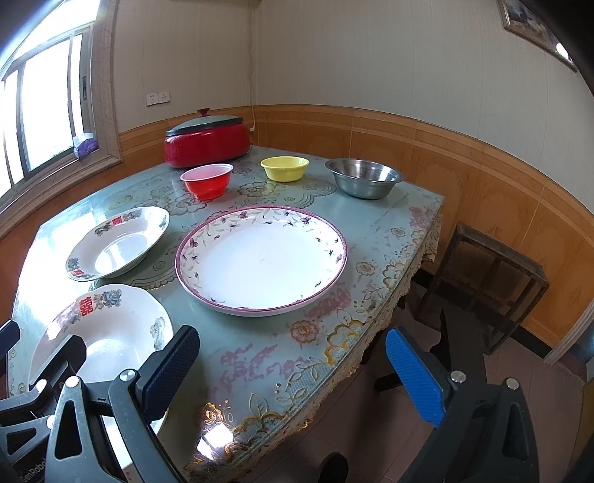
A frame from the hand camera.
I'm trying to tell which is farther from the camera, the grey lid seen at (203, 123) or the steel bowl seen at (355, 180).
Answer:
The grey lid.
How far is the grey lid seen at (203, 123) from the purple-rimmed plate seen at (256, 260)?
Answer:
Approximately 564 millimeters.
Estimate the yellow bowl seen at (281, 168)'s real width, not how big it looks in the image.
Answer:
Approximately 101 millimeters.
